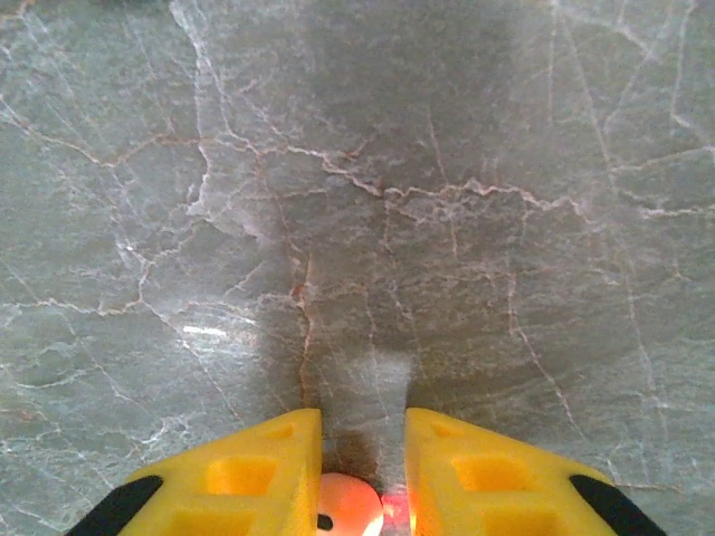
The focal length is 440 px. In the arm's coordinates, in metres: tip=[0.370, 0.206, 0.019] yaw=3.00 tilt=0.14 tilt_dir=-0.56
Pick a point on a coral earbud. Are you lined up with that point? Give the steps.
Coral earbud: pixel (349, 505)
Spot straight below the gripper: (364, 426)
Offset right in the image ≈ -0.002 m
Offset up in the image ≈ -0.014 m
Image right, in the arm's axes = (cos(yaw), sin(yaw)) = (cos(3.00), sin(3.00)) = (-0.990, 0.141)
Image up, in the arm's axes = (-sin(yaw), cos(yaw)) = (-0.141, -0.990)
Move = offset right × image right + offset up × image up = -0.002 × (-0.990, 0.141) + (-0.014) × (-0.141, -0.990) = (0.004, 0.014) m
Goal = tip + move = (0.370, 0.206) + (0.004, 0.014) = (0.374, 0.220) m
Length of the move = √(0.004² + 0.014²) = 0.015 m
Lined up (within 0.02 m)? 0.015 < 0.02, so yes
